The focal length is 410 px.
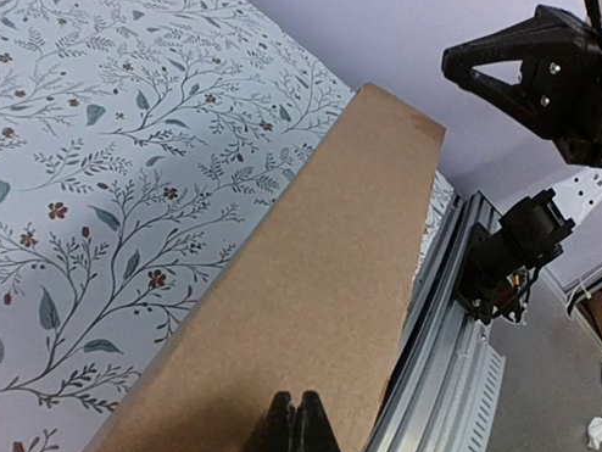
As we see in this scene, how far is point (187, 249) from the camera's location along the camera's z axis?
0.34m

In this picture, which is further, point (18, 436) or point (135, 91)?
point (135, 91)

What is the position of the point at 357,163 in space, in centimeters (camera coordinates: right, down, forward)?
(2.6, -2.8, 18.7)

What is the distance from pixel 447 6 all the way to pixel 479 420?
0.62 m

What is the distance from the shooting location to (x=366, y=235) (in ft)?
0.51

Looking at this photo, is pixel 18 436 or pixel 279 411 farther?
pixel 18 436

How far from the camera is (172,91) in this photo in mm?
438

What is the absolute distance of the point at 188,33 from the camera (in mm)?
529

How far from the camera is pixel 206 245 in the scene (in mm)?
349

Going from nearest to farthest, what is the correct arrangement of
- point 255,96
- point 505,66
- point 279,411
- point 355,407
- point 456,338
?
1. point 279,411
2. point 355,407
3. point 456,338
4. point 255,96
5. point 505,66

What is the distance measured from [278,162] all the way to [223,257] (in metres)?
0.15

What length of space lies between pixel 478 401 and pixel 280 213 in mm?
390

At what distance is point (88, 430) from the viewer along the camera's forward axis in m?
0.21

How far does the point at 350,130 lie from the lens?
205mm

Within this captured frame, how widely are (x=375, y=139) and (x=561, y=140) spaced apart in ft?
0.37

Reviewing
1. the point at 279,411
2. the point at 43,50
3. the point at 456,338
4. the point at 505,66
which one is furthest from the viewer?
the point at 505,66

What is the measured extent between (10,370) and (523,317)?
2.062ft

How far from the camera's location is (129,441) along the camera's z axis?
3.09 inches

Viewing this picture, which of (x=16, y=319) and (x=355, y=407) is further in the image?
(x=16, y=319)

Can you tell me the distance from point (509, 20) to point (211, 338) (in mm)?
692

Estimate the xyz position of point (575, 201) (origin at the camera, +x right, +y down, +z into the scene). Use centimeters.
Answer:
(34.1, -2.5, 43.8)

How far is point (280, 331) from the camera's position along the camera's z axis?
11.5 centimetres

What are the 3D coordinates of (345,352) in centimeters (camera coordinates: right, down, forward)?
(1.3, 3.8, 11.9)
